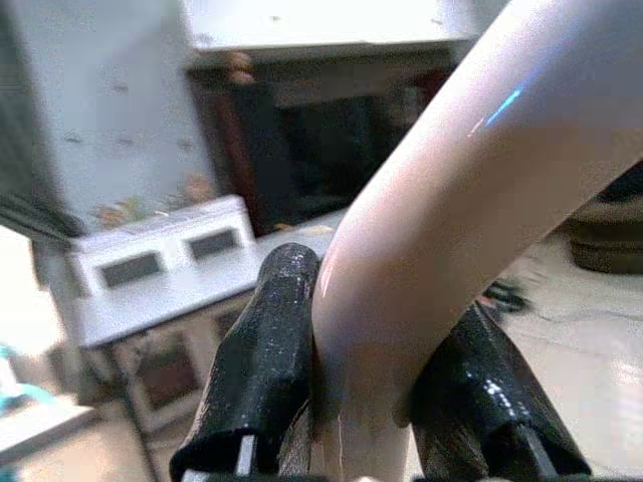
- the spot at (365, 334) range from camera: 61 millimetres
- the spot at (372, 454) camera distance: 77 millimetres
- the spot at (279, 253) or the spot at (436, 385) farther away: the spot at (279, 253)
